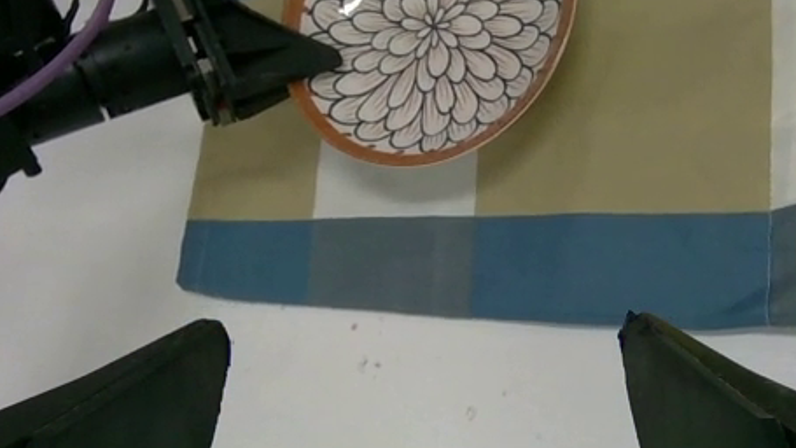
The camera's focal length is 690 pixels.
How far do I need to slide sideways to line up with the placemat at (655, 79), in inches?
4.8 in right
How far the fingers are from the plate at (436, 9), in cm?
~35.7 cm
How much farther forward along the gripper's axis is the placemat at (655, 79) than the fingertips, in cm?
~23.5 cm
